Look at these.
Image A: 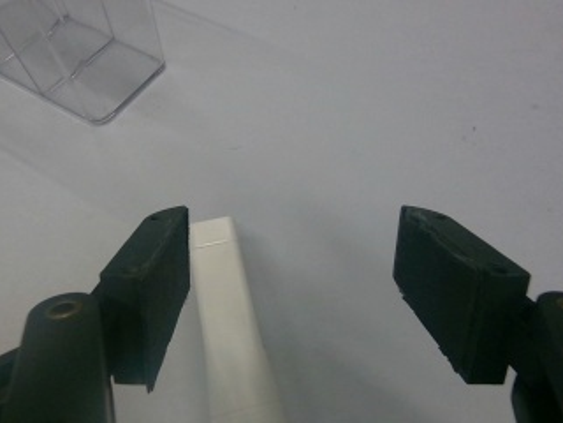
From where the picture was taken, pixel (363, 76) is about 22.5 centimeters away.
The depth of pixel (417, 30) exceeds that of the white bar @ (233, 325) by 11.7 centimeters.
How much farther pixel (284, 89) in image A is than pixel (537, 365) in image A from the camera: 15.4 centimeters.
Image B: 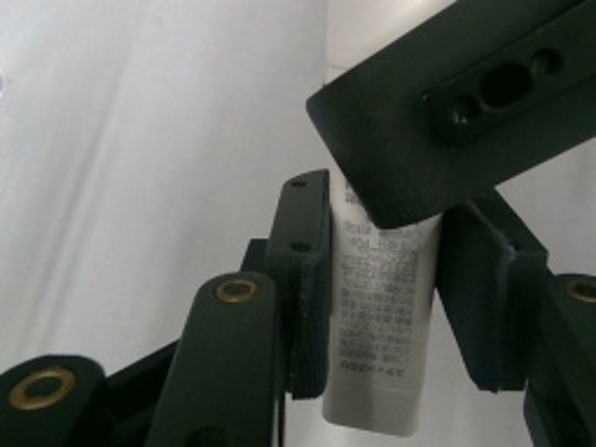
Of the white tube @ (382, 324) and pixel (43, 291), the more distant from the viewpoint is pixel (43, 291).
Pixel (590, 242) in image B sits 17.2 centimeters from the camera.
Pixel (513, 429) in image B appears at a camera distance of 15.6 centimeters.
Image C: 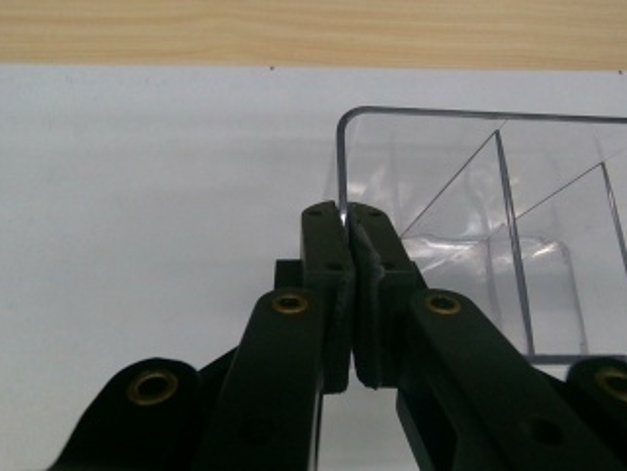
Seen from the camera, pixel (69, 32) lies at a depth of 24.7 centimeters.
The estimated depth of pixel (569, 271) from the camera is 20.4 centimeters.
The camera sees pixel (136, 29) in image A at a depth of 21.0 centimeters.
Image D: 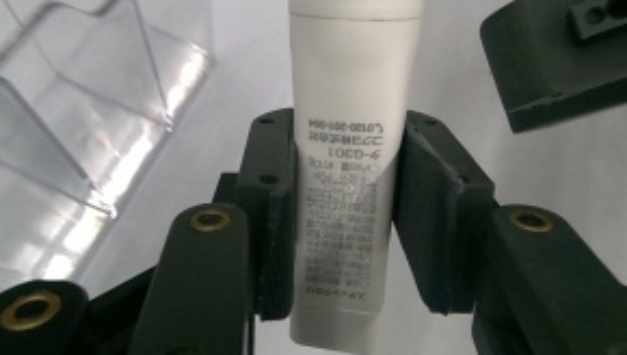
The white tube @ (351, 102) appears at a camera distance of 8.9 centimeters.
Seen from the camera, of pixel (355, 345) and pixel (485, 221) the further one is pixel (355, 345).
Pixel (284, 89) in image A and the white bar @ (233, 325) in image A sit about 14.0 centimeters from each other.
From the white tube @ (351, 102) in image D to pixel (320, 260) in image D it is 3.5 centimeters.
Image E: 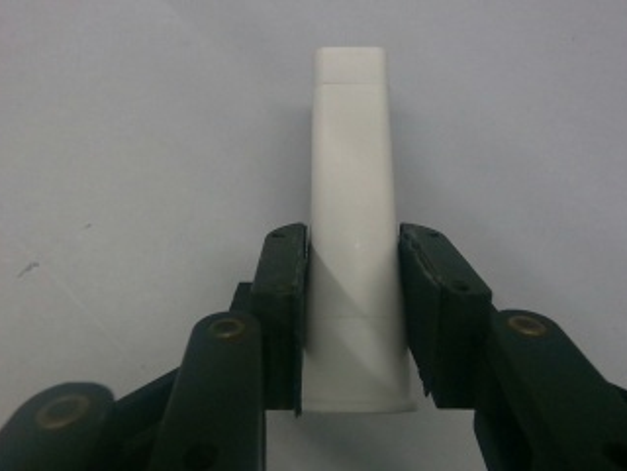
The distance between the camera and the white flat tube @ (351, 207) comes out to 8.4 centimeters.
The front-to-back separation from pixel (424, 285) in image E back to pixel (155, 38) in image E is 6.0 centimeters.
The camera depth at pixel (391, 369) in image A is 14.9 centimeters.
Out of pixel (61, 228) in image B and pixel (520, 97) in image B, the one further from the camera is pixel (61, 228) in image B.
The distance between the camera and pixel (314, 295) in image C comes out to 7.7 centimeters.
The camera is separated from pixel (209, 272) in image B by 16.4 centimeters.
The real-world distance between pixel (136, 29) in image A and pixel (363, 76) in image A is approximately 13.2 centimeters.
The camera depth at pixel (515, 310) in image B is 7.8 centimeters.
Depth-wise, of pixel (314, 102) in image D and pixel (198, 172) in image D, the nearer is pixel (314, 102) in image D.
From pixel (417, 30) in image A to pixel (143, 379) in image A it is 25.7 centimeters.
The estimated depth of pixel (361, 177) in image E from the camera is 8.5 centimeters.
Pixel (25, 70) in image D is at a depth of 9.7 centimeters.
